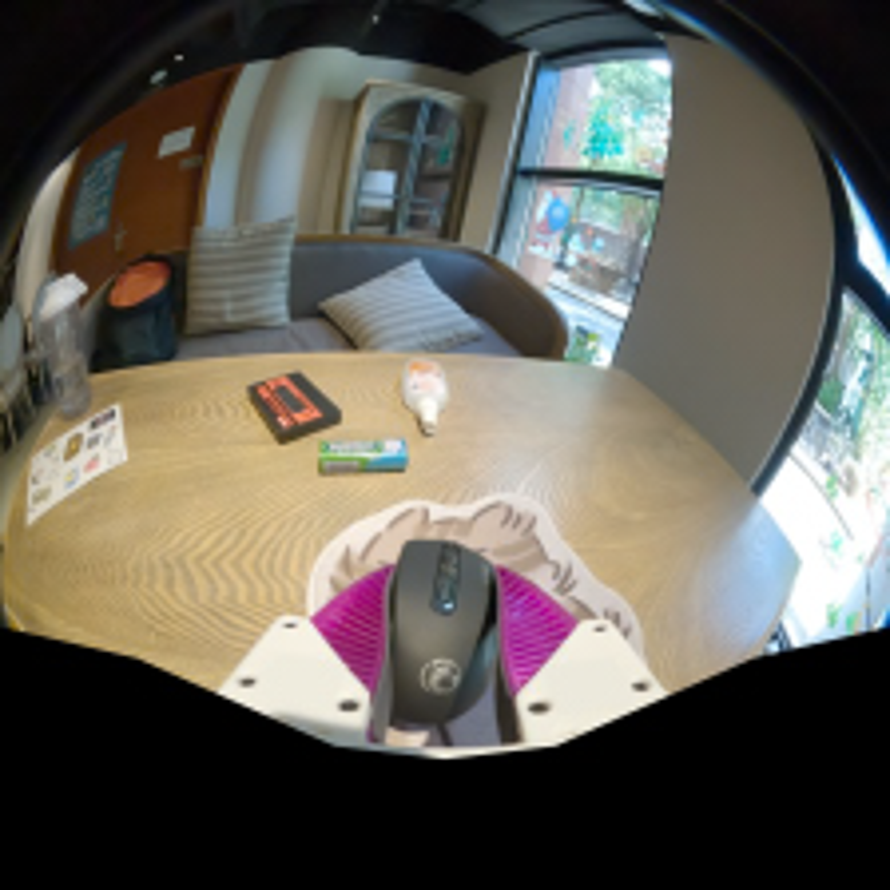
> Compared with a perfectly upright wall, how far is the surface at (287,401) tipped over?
89°
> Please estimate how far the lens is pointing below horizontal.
37°
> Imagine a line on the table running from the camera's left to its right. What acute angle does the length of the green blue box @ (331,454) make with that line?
14°
